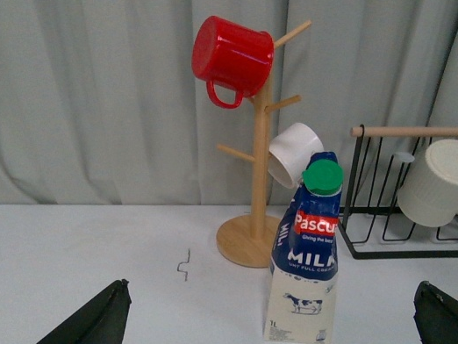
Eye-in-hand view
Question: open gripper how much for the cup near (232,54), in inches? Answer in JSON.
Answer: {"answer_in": 4}

